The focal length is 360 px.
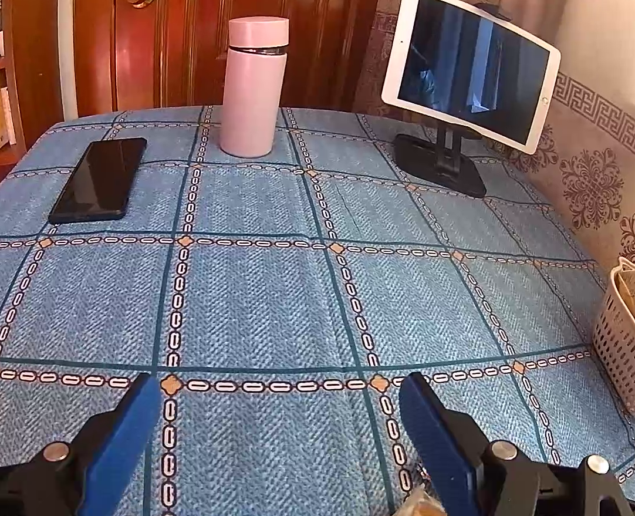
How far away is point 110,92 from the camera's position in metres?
0.84

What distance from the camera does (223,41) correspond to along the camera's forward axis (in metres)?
0.83

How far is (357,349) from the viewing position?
0.761ft

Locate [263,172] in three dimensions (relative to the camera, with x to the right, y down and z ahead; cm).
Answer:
(-5.7, -9.4, 38.2)

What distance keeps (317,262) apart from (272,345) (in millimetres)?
90

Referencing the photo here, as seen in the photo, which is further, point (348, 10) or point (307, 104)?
point (307, 104)

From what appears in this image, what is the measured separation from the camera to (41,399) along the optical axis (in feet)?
0.49

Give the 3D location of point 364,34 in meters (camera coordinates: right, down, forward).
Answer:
(0.148, -0.628, 0.870)

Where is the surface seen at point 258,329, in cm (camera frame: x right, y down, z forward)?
(-3.8, 4.6, 22.9)

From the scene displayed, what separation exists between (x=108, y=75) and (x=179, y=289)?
3.032 feet

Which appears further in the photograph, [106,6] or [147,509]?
[106,6]

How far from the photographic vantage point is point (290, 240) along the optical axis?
30.3 centimetres

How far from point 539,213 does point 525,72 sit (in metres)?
0.21

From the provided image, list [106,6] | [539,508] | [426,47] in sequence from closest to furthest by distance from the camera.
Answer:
[539,508] → [426,47] → [106,6]

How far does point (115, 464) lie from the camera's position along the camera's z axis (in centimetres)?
6.7

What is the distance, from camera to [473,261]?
34.0 centimetres

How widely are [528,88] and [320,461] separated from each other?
49.9 cm

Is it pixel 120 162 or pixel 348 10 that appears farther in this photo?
pixel 348 10

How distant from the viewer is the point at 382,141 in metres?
0.54

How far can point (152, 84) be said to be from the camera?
0.86 meters

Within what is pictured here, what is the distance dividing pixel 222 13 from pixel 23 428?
0.99 metres

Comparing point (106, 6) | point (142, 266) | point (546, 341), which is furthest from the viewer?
point (106, 6)

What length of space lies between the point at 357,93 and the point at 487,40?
0.50 metres
